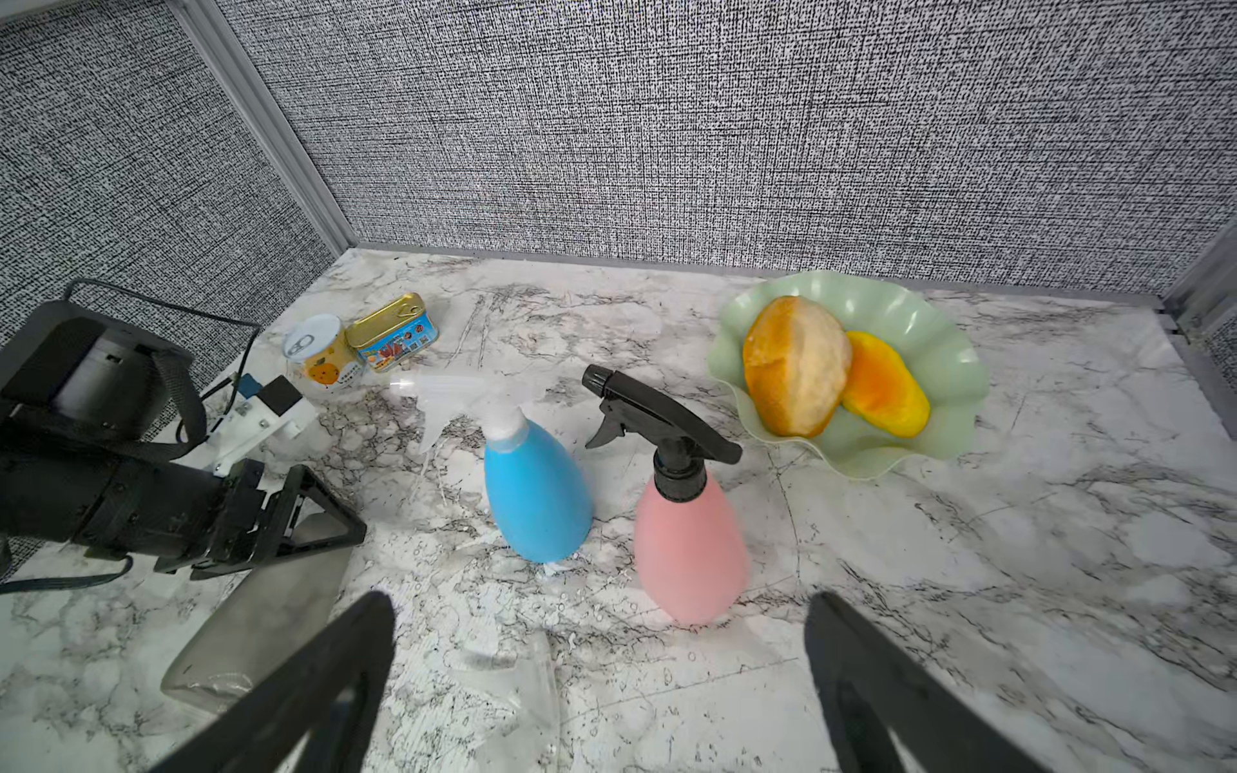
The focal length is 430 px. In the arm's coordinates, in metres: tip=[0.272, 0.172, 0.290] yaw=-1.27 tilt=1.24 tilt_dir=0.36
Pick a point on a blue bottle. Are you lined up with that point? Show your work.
Blue bottle: at (535, 481)
Spot straight below the gripper: (672, 762)
Error right in the picture ≈ -0.081 m
Error up in the picture ≈ 0.141 m
Picture right, in the arm's axes = (cos(yaw), sin(yaw)) = (cos(-1.27), sin(-1.27)) = (0.296, -0.955)
Picture up, in the arm's axes = (-sin(yaw), cos(yaw)) = (0.955, 0.296)
Move = error right × picture right + error up × picture up = -0.081 × (0.296, -0.955) + 0.141 × (0.955, 0.296) = (0.111, 0.119) m
New position = tip + move = (0.272, 0.172) + (0.111, 0.119) = (0.383, 0.291) m
Distance to move = √(0.111² + 0.119²) = 0.163 m
Lined up (within 0.02 m)? 0.163 ≥ 0.02, so no
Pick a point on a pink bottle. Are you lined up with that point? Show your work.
Pink bottle: at (693, 565)
Spot straight below the gripper: (672, 762)
Error right in the picture ≈ 0.027 m
Error up in the picture ≈ 0.087 m
Picture right, in the arm's axes = (cos(yaw), sin(yaw)) = (cos(-1.27), sin(-1.27)) = (0.296, -0.955)
Picture up, in the arm's axes = (-sin(yaw), cos(yaw)) = (0.955, 0.296)
Move = error right × picture right + error up × picture up = 0.027 × (0.296, -0.955) + 0.087 × (0.955, 0.296) = (0.091, 0.000) m
New position = tip + move = (0.272, 0.172) + (0.091, 0.000) = (0.363, 0.172) m
Distance to move = √(0.091² + 0.000²) = 0.091 m
Lined up (within 0.02 m)? 0.091 ≥ 0.02, so no
